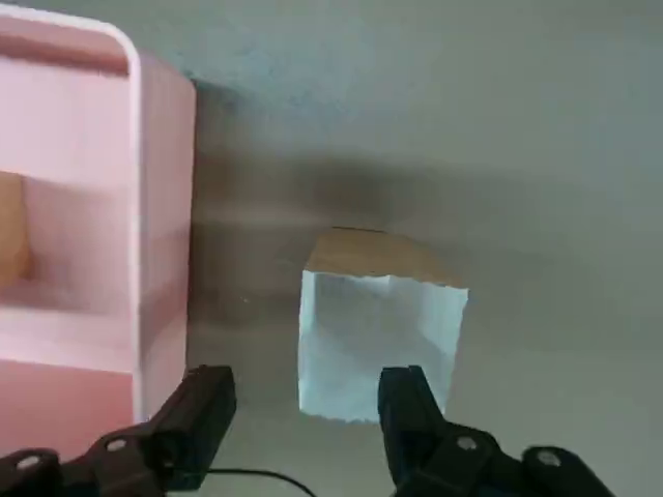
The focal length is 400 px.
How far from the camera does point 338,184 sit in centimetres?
26.6

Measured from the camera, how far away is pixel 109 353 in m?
0.301

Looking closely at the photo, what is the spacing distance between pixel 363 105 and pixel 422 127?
40mm

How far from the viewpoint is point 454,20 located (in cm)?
23.5

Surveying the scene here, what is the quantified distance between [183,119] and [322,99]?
0.083 meters

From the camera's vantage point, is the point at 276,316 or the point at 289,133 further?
the point at 276,316

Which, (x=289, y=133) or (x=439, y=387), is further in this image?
(x=289, y=133)

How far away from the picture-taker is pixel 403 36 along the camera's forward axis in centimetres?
23.7

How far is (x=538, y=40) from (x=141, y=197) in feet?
0.789

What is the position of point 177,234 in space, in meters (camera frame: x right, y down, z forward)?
(-0.095, -0.011, 0.242)

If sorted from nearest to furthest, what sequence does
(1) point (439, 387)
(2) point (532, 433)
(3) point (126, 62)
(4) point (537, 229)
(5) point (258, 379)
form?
(1) point (439, 387) < (3) point (126, 62) < (4) point (537, 229) < (5) point (258, 379) < (2) point (532, 433)

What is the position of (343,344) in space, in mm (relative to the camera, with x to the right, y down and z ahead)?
(4, 40, 175)

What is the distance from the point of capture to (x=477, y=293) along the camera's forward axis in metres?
0.293

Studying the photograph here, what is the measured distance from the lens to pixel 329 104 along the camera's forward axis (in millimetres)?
249

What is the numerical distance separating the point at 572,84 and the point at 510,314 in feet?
0.528

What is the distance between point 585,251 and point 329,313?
216mm

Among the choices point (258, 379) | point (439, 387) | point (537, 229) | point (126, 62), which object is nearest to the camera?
point (439, 387)

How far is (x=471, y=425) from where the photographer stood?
1.093 ft

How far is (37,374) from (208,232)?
0.168m

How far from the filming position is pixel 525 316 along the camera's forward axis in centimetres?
30.0

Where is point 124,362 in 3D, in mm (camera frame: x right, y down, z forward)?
(-160, 84, 304)

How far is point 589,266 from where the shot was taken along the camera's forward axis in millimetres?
288

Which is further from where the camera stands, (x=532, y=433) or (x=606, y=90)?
(x=532, y=433)
